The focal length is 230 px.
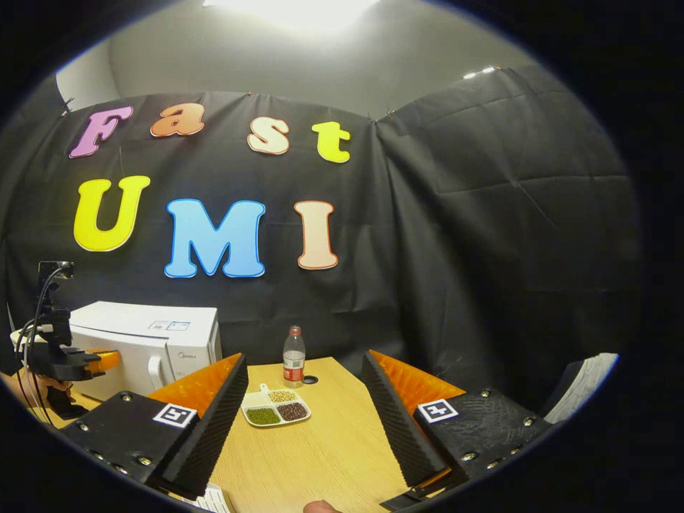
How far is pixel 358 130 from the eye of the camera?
107.0 cm

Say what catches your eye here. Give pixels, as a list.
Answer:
- ceiling light (298,8)
- table (334,442)

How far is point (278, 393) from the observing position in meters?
0.49

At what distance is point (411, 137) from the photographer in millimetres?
915

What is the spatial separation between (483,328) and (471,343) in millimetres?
75

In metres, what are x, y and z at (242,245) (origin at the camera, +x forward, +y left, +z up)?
(0.737, 0.343, 0.045)

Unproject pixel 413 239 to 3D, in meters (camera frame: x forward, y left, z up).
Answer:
(0.895, -0.293, 0.080)

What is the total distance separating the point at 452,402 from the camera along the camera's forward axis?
0.235 ft

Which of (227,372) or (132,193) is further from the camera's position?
(132,193)

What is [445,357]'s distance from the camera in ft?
2.39

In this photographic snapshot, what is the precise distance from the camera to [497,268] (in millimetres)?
629

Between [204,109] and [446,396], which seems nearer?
[446,396]

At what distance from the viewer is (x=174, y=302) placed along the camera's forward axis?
590mm

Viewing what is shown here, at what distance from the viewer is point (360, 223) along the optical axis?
0.98 metres

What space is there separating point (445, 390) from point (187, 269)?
2.559 feet

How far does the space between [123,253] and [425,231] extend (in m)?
1.13

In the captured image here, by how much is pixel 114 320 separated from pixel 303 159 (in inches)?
37.21

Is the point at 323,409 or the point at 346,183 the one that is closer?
the point at 323,409
